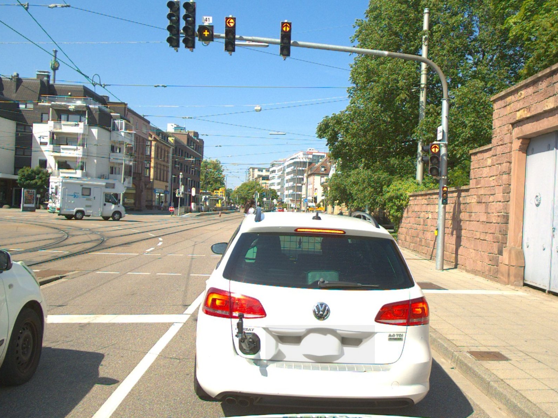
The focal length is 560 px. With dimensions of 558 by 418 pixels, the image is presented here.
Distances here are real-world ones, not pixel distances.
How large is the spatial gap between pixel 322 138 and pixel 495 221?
634 inches

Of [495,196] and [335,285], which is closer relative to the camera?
[335,285]

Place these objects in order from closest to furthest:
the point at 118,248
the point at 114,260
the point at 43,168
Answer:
the point at 114,260 → the point at 118,248 → the point at 43,168

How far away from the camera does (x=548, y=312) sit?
26.6ft

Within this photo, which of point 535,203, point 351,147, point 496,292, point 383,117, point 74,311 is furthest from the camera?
point 351,147

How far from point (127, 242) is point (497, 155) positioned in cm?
1454

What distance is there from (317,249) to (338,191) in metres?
48.2

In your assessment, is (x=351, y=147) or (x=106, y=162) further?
(x=106, y=162)

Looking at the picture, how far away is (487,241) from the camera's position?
42.4 ft

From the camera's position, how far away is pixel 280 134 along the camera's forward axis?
58044 millimetres

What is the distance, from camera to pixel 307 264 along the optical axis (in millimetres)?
3918

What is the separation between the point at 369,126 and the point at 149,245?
1168 centimetres

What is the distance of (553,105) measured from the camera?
9.82 m

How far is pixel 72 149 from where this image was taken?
6875cm

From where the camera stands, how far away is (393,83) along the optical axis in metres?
24.2

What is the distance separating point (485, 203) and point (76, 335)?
9.80 m

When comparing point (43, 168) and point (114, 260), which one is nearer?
point (114, 260)

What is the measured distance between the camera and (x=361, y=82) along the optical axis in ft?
78.4

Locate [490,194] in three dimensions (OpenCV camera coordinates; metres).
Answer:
(4.85, -0.31, 12.80)

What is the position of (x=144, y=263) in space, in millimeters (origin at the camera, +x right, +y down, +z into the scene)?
(-3343, 1301, 14132)

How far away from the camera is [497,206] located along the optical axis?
12.3 meters

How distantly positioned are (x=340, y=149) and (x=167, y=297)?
69.4 feet

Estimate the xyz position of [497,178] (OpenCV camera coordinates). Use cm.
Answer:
(485, -65, 1238)
